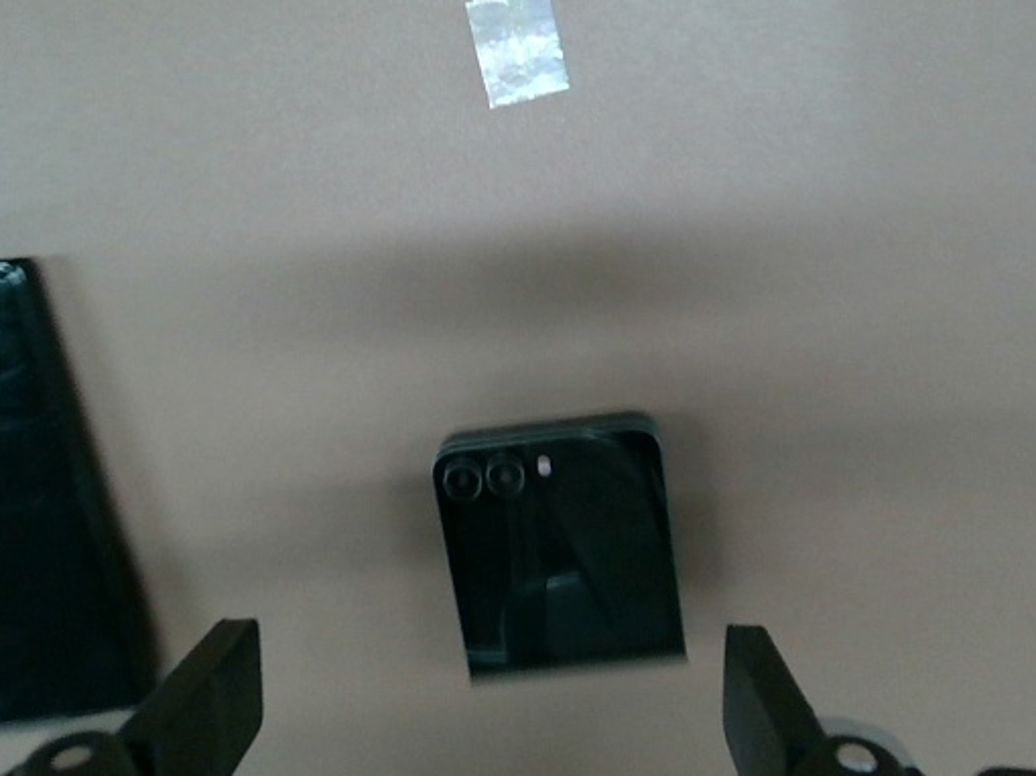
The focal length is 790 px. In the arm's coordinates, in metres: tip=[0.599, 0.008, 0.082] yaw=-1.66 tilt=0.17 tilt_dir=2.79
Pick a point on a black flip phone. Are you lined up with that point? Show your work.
Black flip phone: at (561, 547)
Going straight down, the gripper lands at: (520, 490)
Offset right in the image ≈ 0.012 m
Offset up in the image ≈ -0.018 m
Image right, in the arm's axes = (cos(yaw), sin(yaw)) = (cos(-1.66), sin(-1.66)) = (-0.089, -0.996)
Image up, in the arm's axes = (-sin(yaw), cos(yaw)) = (0.996, -0.089)
Move = offset right × image right + offset up × image up = 0.012 × (-0.089, -0.996) + (-0.018) × (0.996, -0.089) = (-0.019, -0.010) m
New position = tip + move = (0.599, 0.008) + (-0.019, -0.010) = (0.580, -0.002) m
Distance to move = √((-0.019)² + (-0.010)²) = 0.021 m
Lined up (within 0.02 m)? 0.021 ≥ 0.02, so no
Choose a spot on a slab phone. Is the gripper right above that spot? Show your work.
Slab phone: at (7, 482)
Going straight down, the gripper lands at: (520, 490)
Offset right in the image ≈ -0.167 m
Offset up in the image ≈ -0.002 m
Image right, in the arm's axes = (cos(yaw), sin(yaw)) = (cos(-1.66), sin(-1.66)) = (-0.089, -0.996)
Image up, in the arm's axes = (-sin(yaw), cos(yaw)) = (0.996, -0.089)
Move = offset right × image right + offset up × image up = -0.167 × (-0.089, -0.996) + (-0.002) × (0.996, -0.089) = (0.013, 0.167) m
New position = tip + move = (0.599, 0.008) + (0.013, 0.167) = (0.612, 0.175) m
Distance to move = √(0.013² + 0.167²) = 0.168 m
Lined up (within 0.02 m)? 0.168 ≥ 0.02, so no
